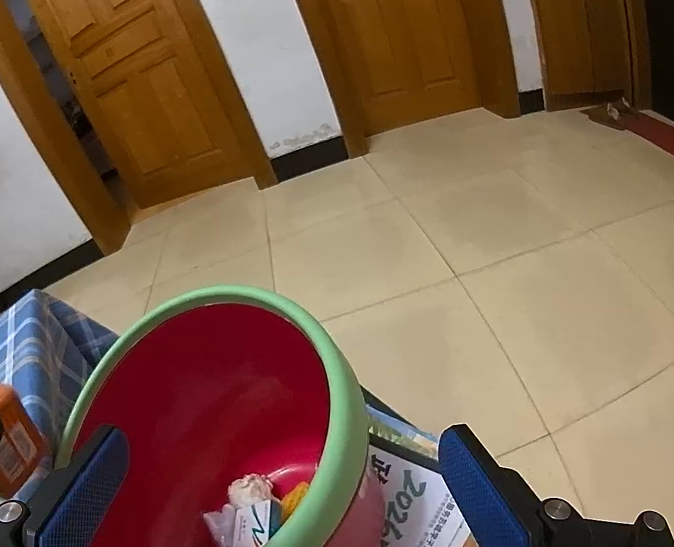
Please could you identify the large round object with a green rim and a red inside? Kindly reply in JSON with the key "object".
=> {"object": "trash bin"}
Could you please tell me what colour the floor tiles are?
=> The floor tiles are beige.
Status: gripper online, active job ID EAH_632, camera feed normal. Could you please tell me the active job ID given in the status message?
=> EAH_632
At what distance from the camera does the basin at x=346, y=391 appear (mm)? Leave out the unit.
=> 204
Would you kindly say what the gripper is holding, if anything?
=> Nothing; it is open.
